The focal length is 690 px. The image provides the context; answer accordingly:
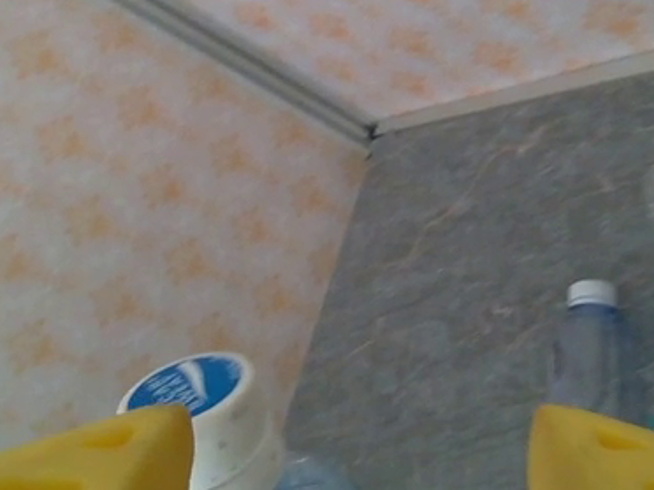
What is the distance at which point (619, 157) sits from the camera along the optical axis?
559 millimetres

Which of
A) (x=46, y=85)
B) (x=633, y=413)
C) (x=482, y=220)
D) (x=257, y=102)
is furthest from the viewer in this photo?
(x=257, y=102)

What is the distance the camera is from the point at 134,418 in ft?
0.287

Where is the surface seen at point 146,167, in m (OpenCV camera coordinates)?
(-0.209, -0.091, 0.804)

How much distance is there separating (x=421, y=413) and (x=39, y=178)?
464 millimetres

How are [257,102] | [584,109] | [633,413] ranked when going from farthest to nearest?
[257,102], [584,109], [633,413]

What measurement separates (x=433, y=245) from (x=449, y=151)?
0.369 feet

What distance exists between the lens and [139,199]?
2.628 feet

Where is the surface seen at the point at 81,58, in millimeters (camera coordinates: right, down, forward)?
(-274, -209, 763)

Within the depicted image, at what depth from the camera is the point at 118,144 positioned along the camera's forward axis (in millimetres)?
786

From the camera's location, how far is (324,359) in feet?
2.620

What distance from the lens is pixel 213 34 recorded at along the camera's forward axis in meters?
0.825

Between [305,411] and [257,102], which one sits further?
[257,102]

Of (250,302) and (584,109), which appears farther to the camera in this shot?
(250,302)

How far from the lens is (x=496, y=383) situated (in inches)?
22.87

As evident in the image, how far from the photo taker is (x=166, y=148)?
32.18 inches

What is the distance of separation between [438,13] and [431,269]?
0.845ft

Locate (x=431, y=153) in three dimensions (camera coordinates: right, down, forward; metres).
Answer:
(0.120, -0.105, 0.780)

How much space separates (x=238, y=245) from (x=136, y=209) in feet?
0.442

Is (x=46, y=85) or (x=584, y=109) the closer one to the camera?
(x=584, y=109)

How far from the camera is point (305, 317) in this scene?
92.0 cm

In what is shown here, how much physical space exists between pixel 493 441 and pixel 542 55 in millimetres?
369

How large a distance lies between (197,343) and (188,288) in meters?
0.066
